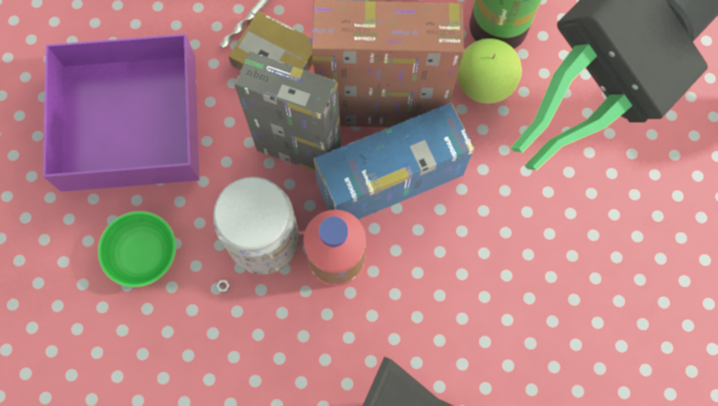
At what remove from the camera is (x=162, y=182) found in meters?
1.003

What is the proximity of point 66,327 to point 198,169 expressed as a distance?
23.8 centimetres

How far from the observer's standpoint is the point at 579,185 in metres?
1.008

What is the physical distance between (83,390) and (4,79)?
0.406m

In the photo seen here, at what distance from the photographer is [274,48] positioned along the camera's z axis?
1.027 metres

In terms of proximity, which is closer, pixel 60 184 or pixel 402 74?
pixel 402 74

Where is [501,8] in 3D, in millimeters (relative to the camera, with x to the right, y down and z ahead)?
(164, -224, 956)

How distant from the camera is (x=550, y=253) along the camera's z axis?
3.230ft

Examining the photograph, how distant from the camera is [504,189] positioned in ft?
3.301

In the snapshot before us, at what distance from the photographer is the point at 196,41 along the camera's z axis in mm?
1060

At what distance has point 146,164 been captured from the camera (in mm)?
1011

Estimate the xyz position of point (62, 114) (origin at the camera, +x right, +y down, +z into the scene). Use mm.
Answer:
(-366, -109, 1025)

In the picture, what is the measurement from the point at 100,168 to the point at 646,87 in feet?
2.126

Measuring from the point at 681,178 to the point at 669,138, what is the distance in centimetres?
5.2

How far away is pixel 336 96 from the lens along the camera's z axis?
2.813 feet

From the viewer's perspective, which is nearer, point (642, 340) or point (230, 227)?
point (230, 227)
